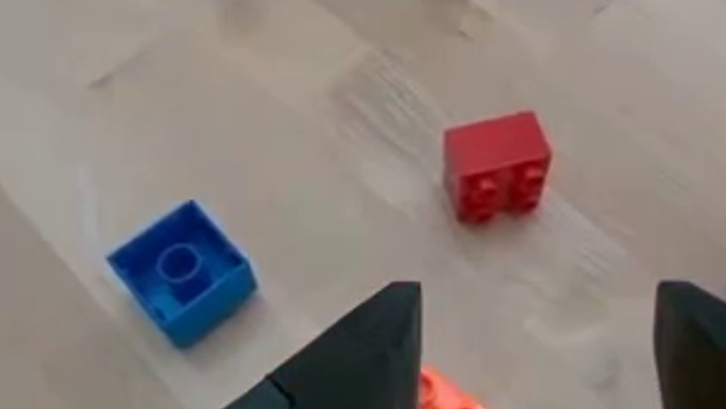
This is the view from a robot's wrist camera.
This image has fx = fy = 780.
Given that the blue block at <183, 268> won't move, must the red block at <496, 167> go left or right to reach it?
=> Left.
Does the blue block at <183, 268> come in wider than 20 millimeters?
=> Yes.
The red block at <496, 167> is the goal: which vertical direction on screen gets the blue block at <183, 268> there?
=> Up.
